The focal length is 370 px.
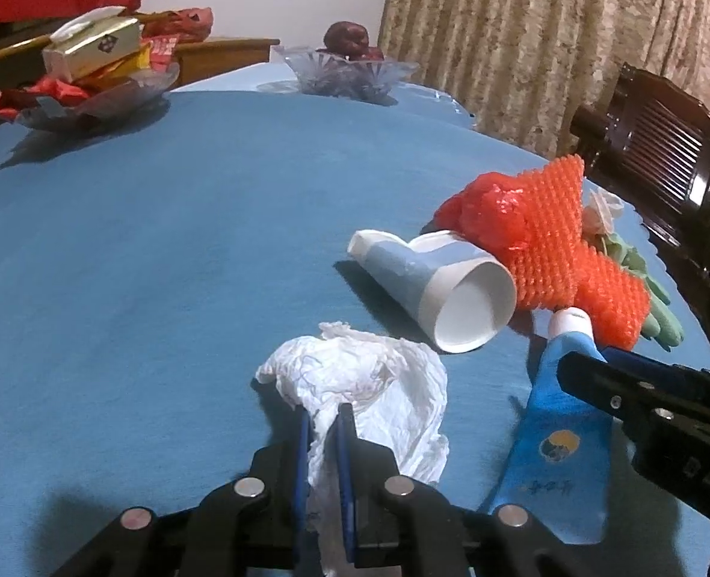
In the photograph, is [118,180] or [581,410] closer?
[581,410]

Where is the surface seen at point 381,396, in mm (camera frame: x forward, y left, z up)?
(130, -10, -39)

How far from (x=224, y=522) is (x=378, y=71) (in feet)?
2.10

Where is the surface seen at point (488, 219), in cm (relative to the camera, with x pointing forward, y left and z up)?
(20.4, -7.8, 4.1)

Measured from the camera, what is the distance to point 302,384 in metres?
0.12

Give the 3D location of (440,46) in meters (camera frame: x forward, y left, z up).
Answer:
(1.924, -0.567, 1.536)

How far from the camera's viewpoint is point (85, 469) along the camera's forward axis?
0.331 feet

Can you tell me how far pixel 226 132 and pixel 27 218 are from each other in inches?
9.52

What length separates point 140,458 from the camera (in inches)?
4.41

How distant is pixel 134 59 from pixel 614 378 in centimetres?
59.6

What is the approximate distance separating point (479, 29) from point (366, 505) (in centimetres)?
243.5

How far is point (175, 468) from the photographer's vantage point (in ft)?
0.37

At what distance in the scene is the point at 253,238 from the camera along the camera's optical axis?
23.0 cm

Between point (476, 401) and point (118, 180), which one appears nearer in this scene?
point (476, 401)

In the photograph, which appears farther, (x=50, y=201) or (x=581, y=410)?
(x=50, y=201)

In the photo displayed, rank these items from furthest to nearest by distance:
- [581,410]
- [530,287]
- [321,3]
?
[321,3]
[530,287]
[581,410]

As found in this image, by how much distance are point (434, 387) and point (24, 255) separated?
0.905ft

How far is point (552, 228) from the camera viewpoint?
8.33 inches

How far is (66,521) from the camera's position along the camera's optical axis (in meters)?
0.08

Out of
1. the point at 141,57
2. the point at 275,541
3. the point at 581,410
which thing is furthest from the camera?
the point at 141,57

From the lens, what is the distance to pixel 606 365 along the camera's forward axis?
0.12 m

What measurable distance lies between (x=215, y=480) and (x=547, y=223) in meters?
0.23

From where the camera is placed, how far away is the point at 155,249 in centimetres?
20.8
